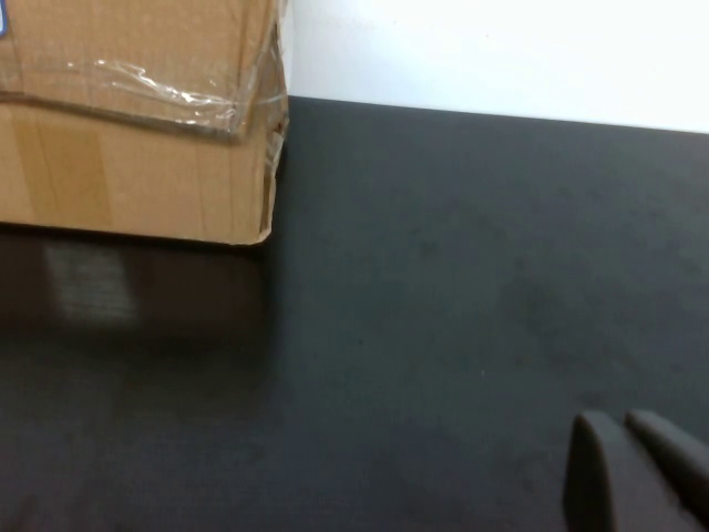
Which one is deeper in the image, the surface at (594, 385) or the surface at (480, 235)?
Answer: the surface at (480, 235)
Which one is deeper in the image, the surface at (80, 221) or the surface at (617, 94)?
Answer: the surface at (617, 94)
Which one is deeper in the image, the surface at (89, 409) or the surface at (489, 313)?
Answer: the surface at (489, 313)
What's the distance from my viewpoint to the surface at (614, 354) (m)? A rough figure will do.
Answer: 0.38 m
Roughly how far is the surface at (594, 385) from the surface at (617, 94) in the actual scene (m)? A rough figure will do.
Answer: 0.35 m
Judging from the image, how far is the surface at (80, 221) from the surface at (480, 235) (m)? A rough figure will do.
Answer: 0.26 m
